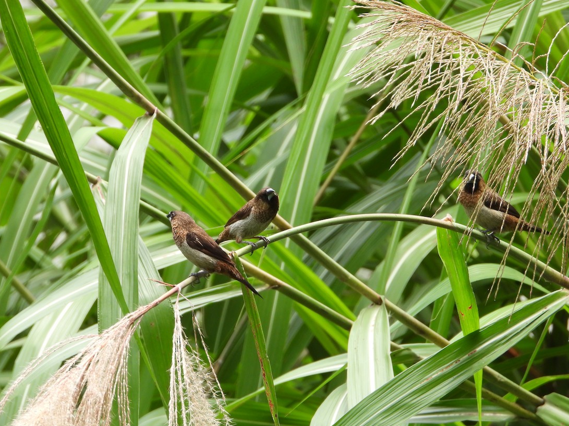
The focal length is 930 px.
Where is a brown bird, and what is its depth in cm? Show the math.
Position in the image: (202, 248)
Endpoints: (167, 214), (261, 296)
Apparent size = sqrt((261 - 167)^2 + (296 - 214)^2) = 125 px
Real size: about 11.4 cm
Depth = focal length * real size / apparent size = 930 * 11.4 / 125 = 84.8 cm
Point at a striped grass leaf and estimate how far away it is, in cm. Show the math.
Position in the image: (460, 293)
Endpoints: (445, 229), (481, 421)
Apparent size = sqrt((481 - 445)^2 + (421 - 229)^2) = 195 px
Real size: about 17.2 cm
Depth = focal length * real size / apparent size = 930 * 17.2 / 195 = 82.0 cm
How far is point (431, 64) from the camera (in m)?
0.72
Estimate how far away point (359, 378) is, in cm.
80.7
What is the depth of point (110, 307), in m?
0.75
